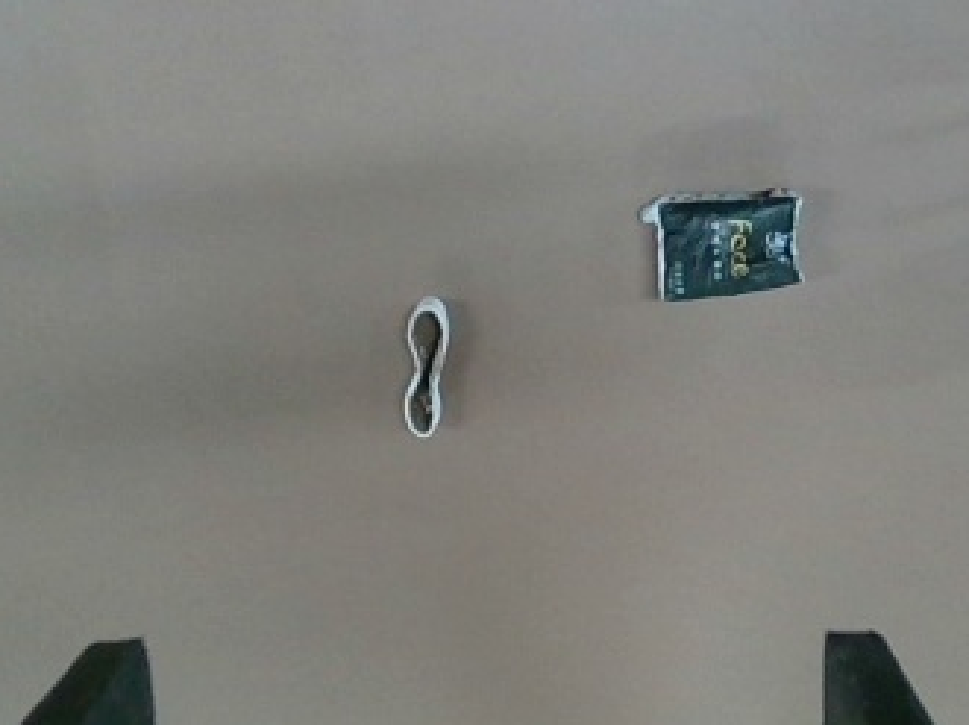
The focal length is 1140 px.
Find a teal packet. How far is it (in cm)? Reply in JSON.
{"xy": [723, 248], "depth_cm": 58.6}
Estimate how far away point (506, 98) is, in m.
0.594
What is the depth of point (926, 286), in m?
0.613
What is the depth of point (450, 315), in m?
0.622
